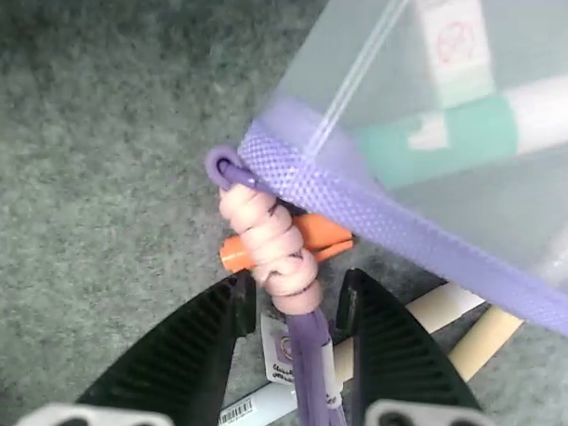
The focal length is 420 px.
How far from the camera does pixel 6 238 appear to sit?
0.446 ft

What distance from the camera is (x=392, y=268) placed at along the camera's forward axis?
150mm

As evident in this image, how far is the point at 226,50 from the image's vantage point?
123 mm

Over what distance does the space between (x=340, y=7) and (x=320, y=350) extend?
10.3 centimetres

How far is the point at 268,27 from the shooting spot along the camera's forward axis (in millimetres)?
122

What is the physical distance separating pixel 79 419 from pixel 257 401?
0.317 ft

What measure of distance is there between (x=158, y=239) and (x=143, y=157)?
0.027 meters

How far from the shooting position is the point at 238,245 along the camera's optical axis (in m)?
0.134

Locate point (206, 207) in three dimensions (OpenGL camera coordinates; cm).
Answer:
(-2.5, 0.2, -13.7)

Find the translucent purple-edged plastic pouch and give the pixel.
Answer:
[429, 130]

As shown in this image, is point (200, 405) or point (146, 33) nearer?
point (200, 405)

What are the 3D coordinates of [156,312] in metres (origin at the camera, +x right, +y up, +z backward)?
(-0.044, -0.035, -0.147)

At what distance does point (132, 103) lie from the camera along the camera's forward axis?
0.126 meters

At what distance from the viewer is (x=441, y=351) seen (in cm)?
9.6

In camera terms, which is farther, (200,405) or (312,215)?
(312,215)

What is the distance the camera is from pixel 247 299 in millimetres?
123

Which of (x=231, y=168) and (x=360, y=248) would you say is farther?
(x=360, y=248)

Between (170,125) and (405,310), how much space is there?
0.285ft
